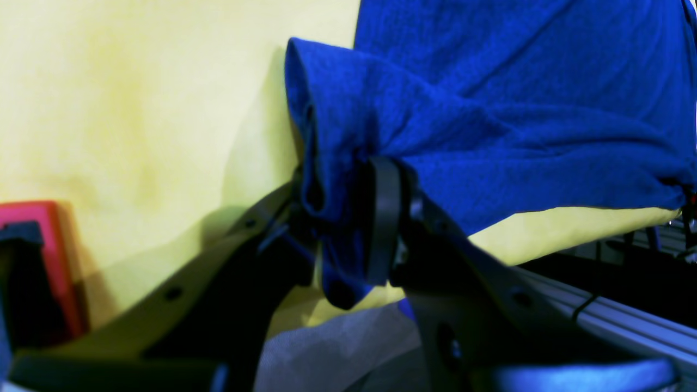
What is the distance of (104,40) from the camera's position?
85mm

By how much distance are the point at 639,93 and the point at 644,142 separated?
51 millimetres

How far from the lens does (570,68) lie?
0.204 metres

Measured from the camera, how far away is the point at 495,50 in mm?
161

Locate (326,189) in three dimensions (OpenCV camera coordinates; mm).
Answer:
(-9, -3, 95)

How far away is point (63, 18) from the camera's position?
8.0 centimetres

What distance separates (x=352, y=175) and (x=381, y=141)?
0.026 metres

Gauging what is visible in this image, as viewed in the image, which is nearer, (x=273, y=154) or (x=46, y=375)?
(x=46, y=375)

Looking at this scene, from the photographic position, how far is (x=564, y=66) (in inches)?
7.88

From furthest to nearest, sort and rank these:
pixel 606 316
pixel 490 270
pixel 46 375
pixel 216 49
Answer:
1. pixel 606 316
2. pixel 216 49
3. pixel 490 270
4. pixel 46 375

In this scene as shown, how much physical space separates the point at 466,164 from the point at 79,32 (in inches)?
5.96

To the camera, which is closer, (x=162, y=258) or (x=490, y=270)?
(x=490, y=270)

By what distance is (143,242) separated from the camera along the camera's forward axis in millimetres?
98

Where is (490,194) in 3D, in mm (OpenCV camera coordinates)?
(73, -3, 158)

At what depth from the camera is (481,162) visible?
152 mm

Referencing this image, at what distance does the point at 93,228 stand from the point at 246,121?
0.059 metres

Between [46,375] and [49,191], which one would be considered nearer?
[46,375]

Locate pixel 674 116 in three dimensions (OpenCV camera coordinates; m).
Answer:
(0.352, -0.091, 0.318)

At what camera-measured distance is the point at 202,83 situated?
0.325ft

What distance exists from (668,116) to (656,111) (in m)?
0.032

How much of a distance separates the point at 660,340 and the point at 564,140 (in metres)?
0.206

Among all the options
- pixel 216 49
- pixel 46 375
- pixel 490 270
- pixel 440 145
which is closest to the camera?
pixel 46 375

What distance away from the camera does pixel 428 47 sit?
5.49 inches
